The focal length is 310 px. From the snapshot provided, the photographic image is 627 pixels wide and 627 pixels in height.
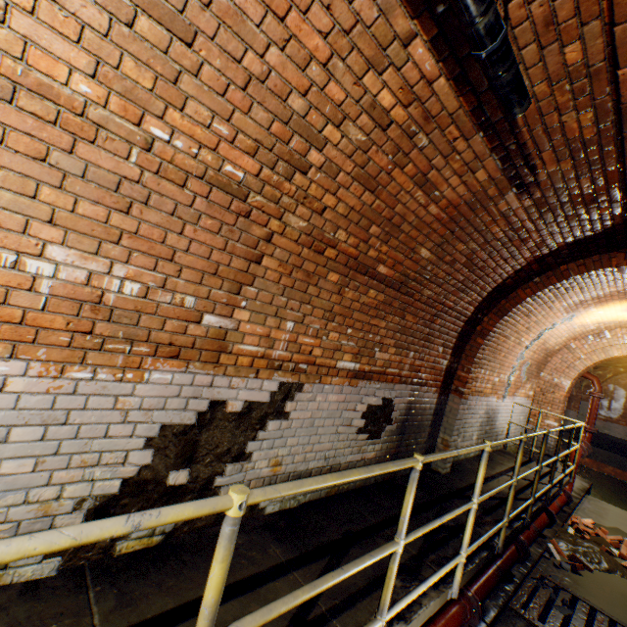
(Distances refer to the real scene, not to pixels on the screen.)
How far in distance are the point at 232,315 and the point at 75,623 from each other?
6.29ft

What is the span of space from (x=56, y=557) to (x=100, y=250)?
6.23 feet

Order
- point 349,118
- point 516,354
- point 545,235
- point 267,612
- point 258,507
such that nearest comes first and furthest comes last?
point 267,612
point 349,118
point 258,507
point 545,235
point 516,354

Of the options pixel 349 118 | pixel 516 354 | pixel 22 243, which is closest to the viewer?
pixel 22 243

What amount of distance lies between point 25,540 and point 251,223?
6.47 ft

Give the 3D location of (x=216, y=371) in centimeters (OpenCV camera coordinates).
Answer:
(-76, 46, 245)

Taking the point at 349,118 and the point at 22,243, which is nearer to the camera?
the point at 22,243

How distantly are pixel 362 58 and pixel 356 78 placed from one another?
0.11m

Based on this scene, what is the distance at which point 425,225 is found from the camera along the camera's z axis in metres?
3.14

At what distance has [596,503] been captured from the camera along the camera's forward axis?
28.7 feet

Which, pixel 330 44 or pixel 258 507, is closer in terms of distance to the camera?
pixel 330 44

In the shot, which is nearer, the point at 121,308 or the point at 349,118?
the point at 121,308

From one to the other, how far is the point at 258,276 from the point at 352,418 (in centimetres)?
215

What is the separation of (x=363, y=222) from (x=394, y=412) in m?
2.64

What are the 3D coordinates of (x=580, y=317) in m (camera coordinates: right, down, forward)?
(6.05, 0.10, 7.10)

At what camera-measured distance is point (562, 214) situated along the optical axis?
3.45m

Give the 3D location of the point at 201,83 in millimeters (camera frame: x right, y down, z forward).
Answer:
(-601, -1231, 1680)

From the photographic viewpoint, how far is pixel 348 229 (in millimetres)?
2764

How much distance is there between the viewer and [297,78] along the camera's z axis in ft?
5.98

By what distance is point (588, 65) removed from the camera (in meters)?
1.94

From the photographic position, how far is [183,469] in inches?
94.0

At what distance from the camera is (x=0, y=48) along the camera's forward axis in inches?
51.7

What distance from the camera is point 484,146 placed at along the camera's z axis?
2.52 meters
